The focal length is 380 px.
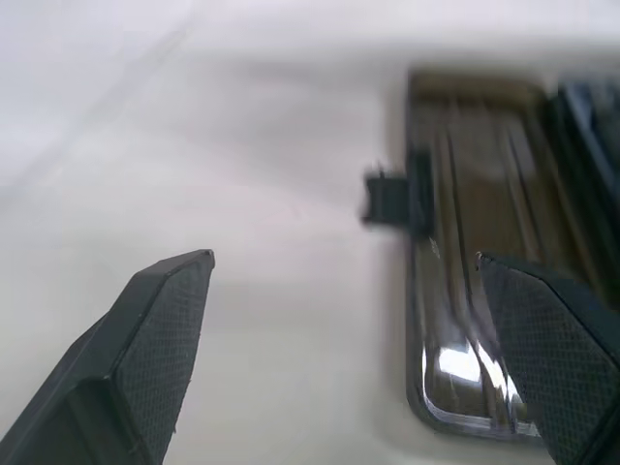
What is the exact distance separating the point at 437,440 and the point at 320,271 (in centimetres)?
6.4

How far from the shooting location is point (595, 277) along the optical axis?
142 millimetres

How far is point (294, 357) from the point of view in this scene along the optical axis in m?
0.118

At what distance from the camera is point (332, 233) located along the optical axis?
15.0 centimetres

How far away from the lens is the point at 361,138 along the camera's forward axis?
0.184m

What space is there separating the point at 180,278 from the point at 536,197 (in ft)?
0.505

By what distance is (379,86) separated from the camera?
0.210m

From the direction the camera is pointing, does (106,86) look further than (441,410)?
Yes

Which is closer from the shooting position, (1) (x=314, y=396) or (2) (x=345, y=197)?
(1) (x=314, y=396)

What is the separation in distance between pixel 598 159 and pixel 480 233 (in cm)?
7.3

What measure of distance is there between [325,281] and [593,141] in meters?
0.145

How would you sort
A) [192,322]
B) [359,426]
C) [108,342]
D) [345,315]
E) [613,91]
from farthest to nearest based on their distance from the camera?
1. [613,91]
2. [345,315]
3. [359,426]
4. [192,322]
5. [108,342]

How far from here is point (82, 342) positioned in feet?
0.205

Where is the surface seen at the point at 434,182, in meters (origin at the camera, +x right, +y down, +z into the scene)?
(0.055, -0.023, 0.167)

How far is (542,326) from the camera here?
73mm

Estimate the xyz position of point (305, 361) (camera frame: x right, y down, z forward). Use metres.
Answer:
(-0.001, 0.039, 0.118)

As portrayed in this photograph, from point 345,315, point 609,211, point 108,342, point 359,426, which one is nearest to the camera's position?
point 108,342

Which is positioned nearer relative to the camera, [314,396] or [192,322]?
[192,322]

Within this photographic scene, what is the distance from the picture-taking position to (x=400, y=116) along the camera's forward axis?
0.639 ft

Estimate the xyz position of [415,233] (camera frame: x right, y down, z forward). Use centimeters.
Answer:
(4.2, 0.0, 15.1)

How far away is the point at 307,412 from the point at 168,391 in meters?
0.050

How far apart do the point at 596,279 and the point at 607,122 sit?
0.279 feet

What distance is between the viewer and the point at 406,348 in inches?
4.87
